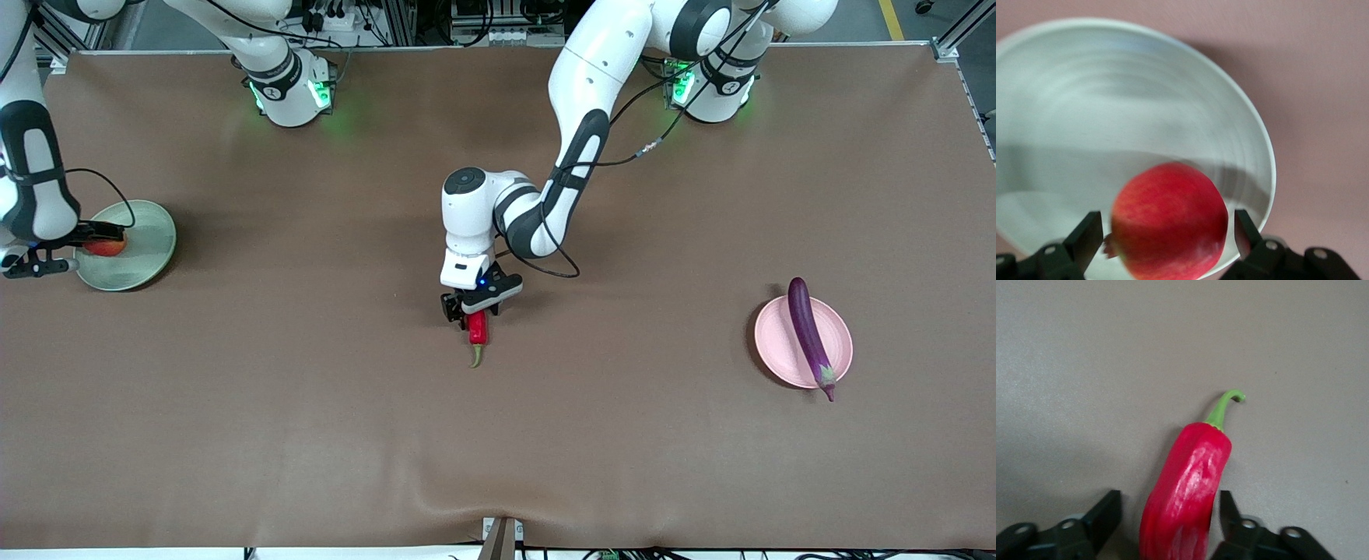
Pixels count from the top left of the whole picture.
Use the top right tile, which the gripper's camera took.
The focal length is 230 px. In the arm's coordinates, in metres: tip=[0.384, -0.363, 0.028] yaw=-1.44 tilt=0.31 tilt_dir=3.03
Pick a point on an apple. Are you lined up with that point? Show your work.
Apple: at (1169, 221)
Spot straight below the gripper: (1169, 223)
Gap right in the picture: about 0.006 m
Gap up in the picture: about 0.028 m
Picture right, in the arm's axes = (cos(yaw), sin(yaw)) = (cos(-1.44), sin(-1.44)) = (0.130, -0.991)
Picture up, in the arm's axes = (-sin(yaw), cos(yaw)) = (0.991, 0.130)
Move = gap right * picture right + gap up * picture up = 0.006 * (0.130, -0.991) + 0.028 * (0.991, 0.130) = (0.029, -0.002) m
Target = tip + move = (0.384, -0.363) + (0.029, -0.002) = (0.413, -0.365) m
Distance to move = sqrt(0.029^2 + (-0.002)^2) = 0.029 m
Lined up (within 0.02 m)? 0.029 >= 0.02, so no
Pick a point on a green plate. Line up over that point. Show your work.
Green plate: at (1065, 105)
Spot straight below the gripper: (1169, 223)
Gap right in the picture: about -0.076 m
Gap up in the picture: about 0.080 m
Picture right, in the arm's axes = (cos(yaw), sin(yaw)) = (cos(-1.44), sin(-1.44)) = (0.130, -0.991)
Picture up, in the arm's axes = (-sin(yaw), cos(yaw)) = (0.991, 0.130)
Move = gap right * picture right + gap up * picture up = -0.076 * (0.130, -0.991) + 0.080 * (0.991, 0.130) = (0.069, 0.086) m
Target = tip + move = (0.384, -0.363) + (0.069, 0.086) = (0.453, -0.277) m
Distance to move = sqrt(0.069^2 + 0.086^2) = 0.110 m
Lined up before moving (within 0.02 m)? 0.110 >= 0.02, so no
